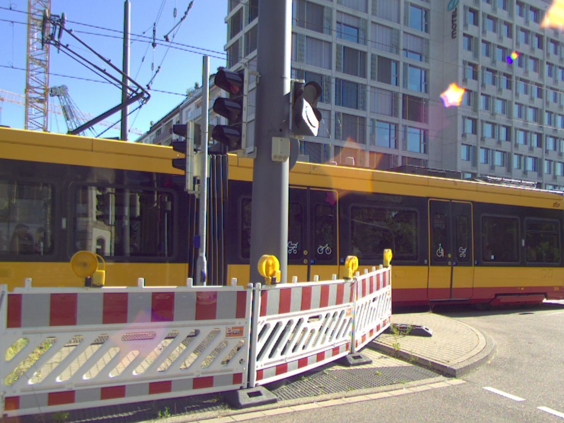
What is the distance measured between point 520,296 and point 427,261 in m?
3.59

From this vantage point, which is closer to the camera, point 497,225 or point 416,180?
point 416,180

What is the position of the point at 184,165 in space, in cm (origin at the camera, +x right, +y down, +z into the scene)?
(-157, -70, 806)

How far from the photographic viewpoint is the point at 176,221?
31.0 ft

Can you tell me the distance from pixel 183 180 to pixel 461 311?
7330mm

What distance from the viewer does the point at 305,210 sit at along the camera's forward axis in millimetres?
10613

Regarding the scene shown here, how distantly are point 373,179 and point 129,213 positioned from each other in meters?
5.55

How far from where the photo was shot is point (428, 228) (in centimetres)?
1277

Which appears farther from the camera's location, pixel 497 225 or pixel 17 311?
pixel 497 225

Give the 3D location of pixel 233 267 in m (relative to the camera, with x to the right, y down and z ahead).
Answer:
(-0.95, 1.06, 9.75)

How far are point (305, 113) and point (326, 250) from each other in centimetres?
600

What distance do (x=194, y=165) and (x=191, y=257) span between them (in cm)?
186

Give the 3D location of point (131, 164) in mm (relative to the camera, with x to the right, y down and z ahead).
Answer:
(-2719, -804, 9033)

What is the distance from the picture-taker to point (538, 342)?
792 centimetres

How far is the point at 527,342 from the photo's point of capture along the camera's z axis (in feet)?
25.9

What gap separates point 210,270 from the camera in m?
9.55

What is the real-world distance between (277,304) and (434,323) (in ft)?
14.9

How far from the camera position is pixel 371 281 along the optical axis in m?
7.52

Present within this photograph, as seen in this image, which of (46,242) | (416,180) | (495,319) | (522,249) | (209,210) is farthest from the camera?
(522,249)

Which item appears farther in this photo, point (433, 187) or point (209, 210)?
point (433, 187)

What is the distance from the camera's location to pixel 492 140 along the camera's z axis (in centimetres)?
5639

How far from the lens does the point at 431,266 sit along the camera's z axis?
40.1 ft

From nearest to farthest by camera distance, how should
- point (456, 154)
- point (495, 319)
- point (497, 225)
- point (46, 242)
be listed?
point (46, 242) → point (495, 319) → point (497, 225) → point (456, 154)
